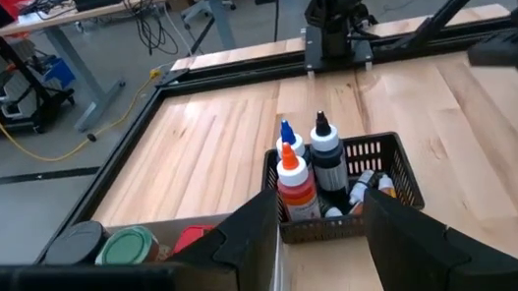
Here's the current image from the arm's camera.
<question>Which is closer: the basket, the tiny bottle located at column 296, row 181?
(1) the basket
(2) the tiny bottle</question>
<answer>(2) the tiny bottle</answer>
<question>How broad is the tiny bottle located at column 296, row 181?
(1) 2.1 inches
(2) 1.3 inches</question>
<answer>(2) 1.3 inches</answer>
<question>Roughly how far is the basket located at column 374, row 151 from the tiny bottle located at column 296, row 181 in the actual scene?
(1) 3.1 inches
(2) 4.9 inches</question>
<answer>(2) 4.9 inches</answer>
